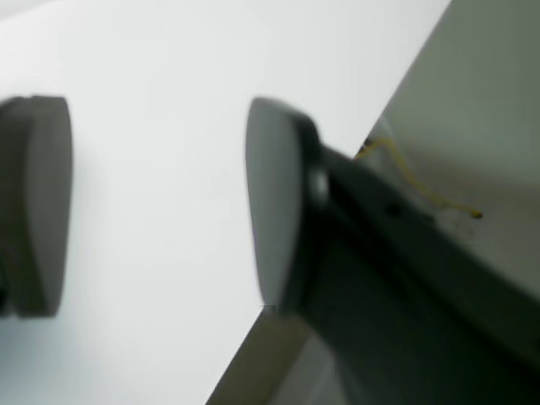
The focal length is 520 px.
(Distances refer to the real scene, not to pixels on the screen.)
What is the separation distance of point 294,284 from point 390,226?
2.2 centimetres

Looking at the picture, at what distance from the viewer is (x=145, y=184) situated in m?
0.220

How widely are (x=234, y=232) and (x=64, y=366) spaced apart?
102 mm

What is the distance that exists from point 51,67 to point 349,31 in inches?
6.84

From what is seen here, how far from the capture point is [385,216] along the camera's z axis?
0.272 ft

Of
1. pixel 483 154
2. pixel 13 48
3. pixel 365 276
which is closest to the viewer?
pixel 365 276

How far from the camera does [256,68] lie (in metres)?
0.250

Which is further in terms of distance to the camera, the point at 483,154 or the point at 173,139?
the point at 483,154

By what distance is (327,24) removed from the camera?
280 millimetres

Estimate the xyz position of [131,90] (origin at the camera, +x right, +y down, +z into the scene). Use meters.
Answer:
(-0.056, -0.045, 0.203)

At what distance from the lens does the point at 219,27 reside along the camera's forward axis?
22.9cm

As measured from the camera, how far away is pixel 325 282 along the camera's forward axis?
0.300ft

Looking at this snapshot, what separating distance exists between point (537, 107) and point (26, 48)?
1063mm

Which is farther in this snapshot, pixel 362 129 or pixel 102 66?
pixel 362 129

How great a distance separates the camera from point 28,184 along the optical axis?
0.263 ft

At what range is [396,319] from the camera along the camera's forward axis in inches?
2.98

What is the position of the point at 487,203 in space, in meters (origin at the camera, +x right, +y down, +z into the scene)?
(0.494, -0.002, 1.370)

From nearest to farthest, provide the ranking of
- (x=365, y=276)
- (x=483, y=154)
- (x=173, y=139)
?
(x=365, y=276), (x=173, y=139), (x=483, y=154)

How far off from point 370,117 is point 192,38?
5.52 inches

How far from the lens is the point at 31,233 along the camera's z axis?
0.081m

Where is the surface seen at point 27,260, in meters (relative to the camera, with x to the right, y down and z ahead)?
(-0.040, 0.010, 0.082)

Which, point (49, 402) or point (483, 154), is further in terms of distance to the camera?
point (483, 154)
